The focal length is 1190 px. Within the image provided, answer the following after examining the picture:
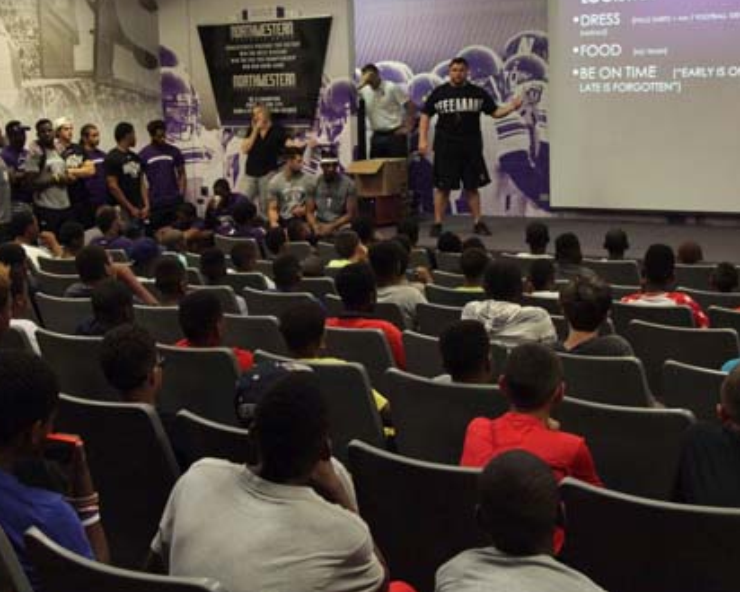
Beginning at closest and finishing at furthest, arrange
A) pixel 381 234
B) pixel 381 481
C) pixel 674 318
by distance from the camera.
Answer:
pixel 381 481, pixel 674 318, pixel 381 234

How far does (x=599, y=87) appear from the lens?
1315cm

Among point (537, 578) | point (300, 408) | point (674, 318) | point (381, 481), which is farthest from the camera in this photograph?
point (674, 318)

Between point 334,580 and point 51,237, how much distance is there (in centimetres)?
674

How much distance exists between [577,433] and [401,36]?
38.9 feet

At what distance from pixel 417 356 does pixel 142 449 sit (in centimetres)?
179

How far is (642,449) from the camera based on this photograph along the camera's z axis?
3504mm

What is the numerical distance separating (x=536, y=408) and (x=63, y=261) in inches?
201

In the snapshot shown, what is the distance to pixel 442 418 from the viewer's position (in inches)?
152

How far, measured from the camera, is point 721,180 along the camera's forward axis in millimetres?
12568

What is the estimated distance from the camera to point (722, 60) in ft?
40.3

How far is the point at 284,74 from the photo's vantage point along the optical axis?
45.2 ft

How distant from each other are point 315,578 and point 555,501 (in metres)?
0.52

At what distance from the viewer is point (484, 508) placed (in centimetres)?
226

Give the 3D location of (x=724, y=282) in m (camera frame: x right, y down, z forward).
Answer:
(1.95, -0.08, 6.60)

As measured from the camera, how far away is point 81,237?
788 centimetres

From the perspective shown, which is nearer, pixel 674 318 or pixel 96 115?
pixel 674 318

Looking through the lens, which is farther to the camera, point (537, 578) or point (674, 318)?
point (674, 318)

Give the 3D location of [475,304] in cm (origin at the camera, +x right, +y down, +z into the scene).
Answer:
(46, 3, 520)

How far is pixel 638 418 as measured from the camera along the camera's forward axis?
3.45 metres

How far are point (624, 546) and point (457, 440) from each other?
3.97 ft

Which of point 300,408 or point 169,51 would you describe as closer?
point 300,408

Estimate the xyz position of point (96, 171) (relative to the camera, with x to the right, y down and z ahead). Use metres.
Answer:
(-2.90, -1.32, 12.50)
